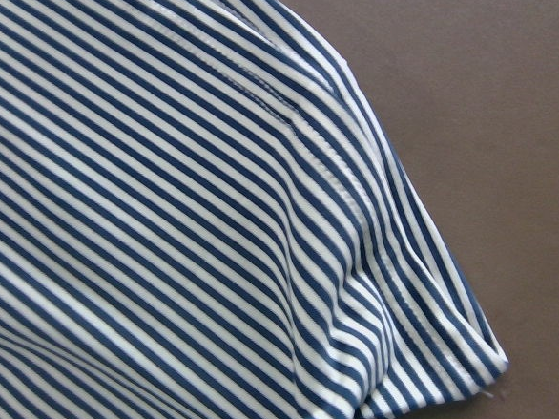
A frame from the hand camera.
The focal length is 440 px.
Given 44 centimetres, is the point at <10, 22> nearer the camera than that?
yes
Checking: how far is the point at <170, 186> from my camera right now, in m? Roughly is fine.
Somewhere near 0.20 metres.
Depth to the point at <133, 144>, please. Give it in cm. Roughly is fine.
Approximately 20 centimetres.
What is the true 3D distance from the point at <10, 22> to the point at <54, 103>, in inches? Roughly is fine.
~2 inches
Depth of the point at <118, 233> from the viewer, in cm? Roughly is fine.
20 centimetres from the camera.
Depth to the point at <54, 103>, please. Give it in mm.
Approximately 207 millimetres.
